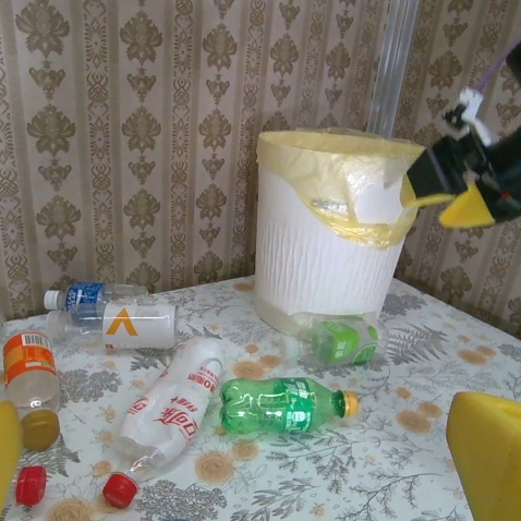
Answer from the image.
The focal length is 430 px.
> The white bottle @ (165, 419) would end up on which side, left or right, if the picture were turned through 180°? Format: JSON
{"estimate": "right"}
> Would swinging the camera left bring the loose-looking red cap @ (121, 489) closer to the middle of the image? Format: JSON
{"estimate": "yes"}
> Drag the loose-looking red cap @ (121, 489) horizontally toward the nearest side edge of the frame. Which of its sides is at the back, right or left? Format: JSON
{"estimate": "right"}
